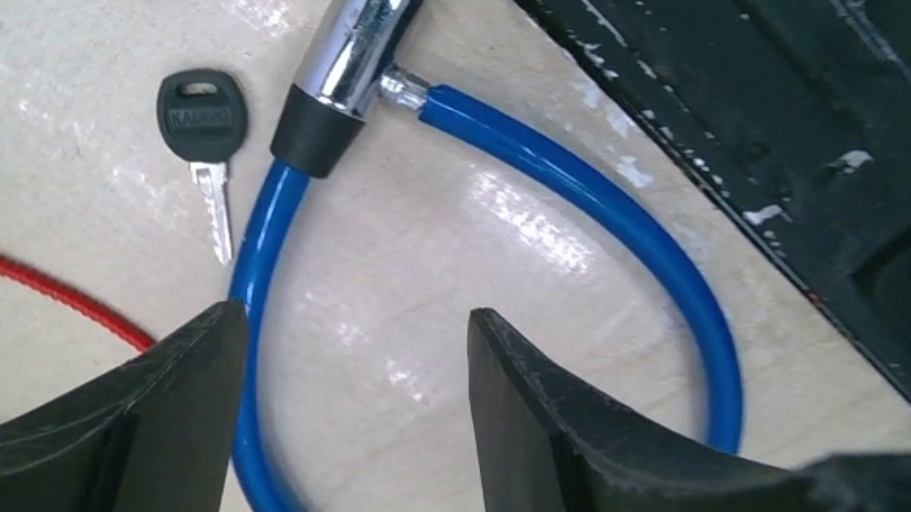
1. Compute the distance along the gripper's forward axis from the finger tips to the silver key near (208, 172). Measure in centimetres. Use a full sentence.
Depth-wise, along the approach, the silver key near (208, 172) lies in front of the fingers by 7.2 cm.
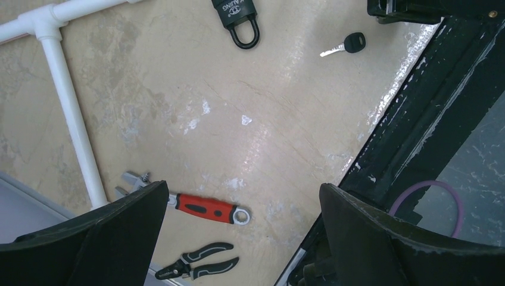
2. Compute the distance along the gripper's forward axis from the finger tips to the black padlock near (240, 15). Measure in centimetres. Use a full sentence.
Depth-wise, along the approach, the black padlock near (240, 15) lies in front of the fingers by 29.8 cm.
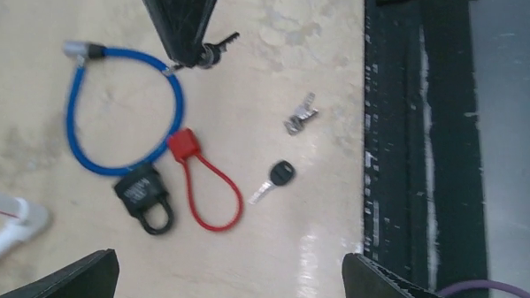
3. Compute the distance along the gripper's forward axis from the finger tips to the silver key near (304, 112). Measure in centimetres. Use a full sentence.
Depth-wise, along the approach, the silver key near (304, 112) lies in front of the fingers by 29.6 cm.
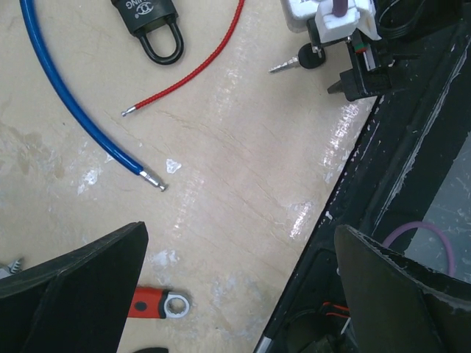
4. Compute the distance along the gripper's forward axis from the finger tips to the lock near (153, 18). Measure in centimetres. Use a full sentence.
Depth-wise, along the approach, the lock near (153, 18) lies in front of the fingers by 24.5 cm.
